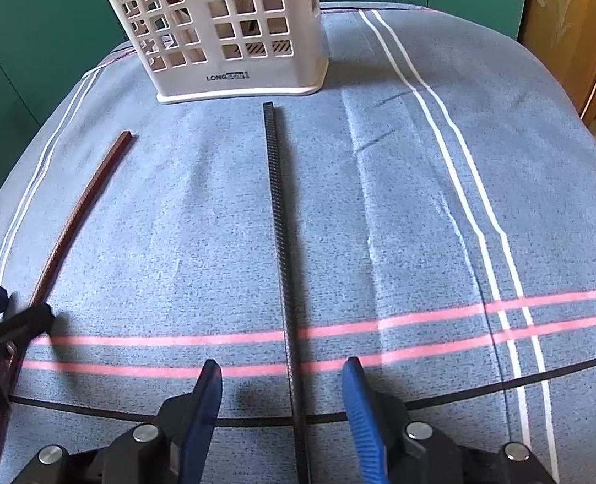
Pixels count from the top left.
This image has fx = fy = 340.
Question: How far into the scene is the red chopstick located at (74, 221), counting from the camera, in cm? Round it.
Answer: 19 centimeters or so.

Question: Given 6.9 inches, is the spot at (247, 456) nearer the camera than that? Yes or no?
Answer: yes

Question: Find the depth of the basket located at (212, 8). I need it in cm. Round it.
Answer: 18 centimeters or so.

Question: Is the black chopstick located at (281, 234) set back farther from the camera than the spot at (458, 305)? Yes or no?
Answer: yes

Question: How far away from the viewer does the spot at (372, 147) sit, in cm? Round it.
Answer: Depth: 19 centimeters.

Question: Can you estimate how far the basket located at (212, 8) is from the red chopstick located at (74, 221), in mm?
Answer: Best guess: 164 millimeters.

